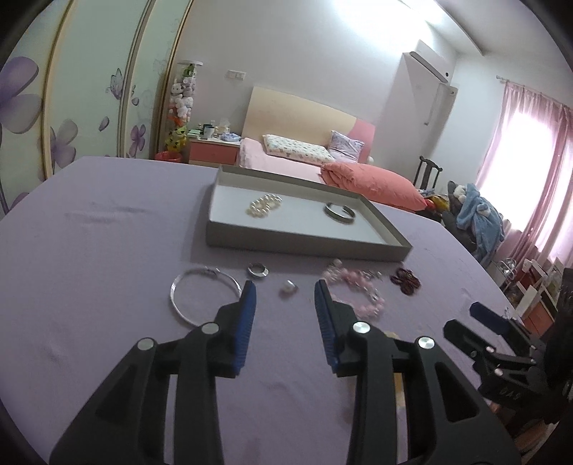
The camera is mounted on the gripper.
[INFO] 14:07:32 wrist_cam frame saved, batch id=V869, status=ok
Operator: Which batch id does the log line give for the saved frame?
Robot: The log line gives the batch id as V869.
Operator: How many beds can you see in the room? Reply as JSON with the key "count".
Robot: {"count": 1}
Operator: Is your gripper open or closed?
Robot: The gripper is open, with a gap between its dark fingers.
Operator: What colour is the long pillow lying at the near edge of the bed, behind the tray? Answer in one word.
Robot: Pink
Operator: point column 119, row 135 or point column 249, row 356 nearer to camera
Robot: Point column 249, row 356
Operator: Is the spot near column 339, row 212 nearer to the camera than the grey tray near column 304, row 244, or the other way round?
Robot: The grey tray
